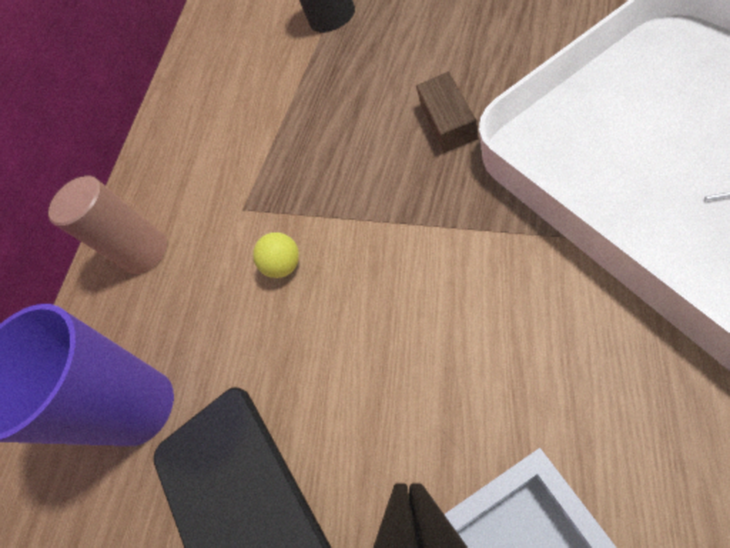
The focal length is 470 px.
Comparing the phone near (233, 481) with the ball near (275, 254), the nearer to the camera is the phone.
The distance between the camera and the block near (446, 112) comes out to 32.6 cm.
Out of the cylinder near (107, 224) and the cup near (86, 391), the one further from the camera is the cylinder.
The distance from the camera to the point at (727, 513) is 20.1 cm.
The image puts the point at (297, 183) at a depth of 36.5 cm.
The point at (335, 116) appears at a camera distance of 38.8 cm.
